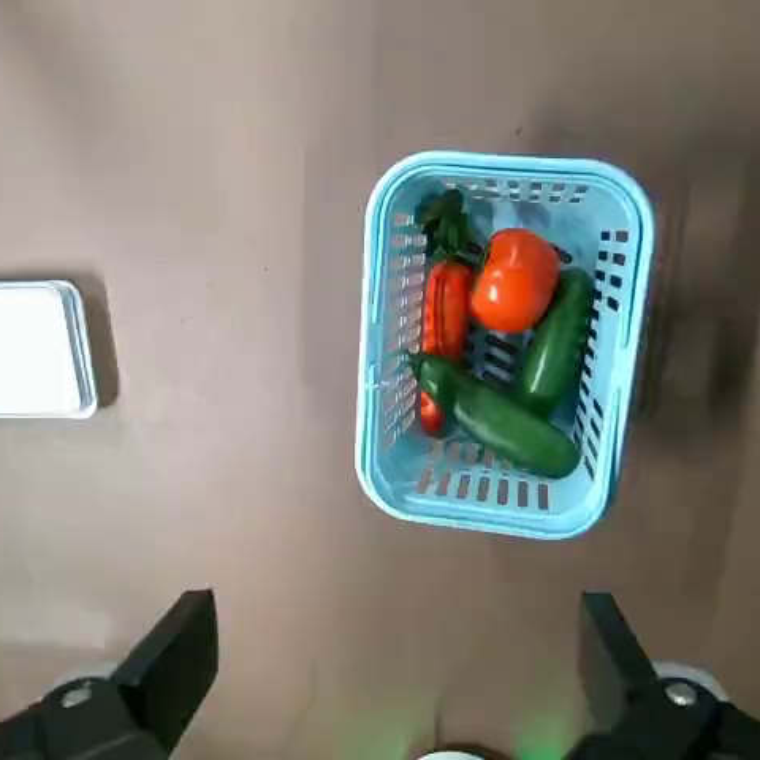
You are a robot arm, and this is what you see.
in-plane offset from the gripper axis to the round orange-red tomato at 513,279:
7 cm to the right / 10 cm up
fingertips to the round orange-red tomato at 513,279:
38 cm
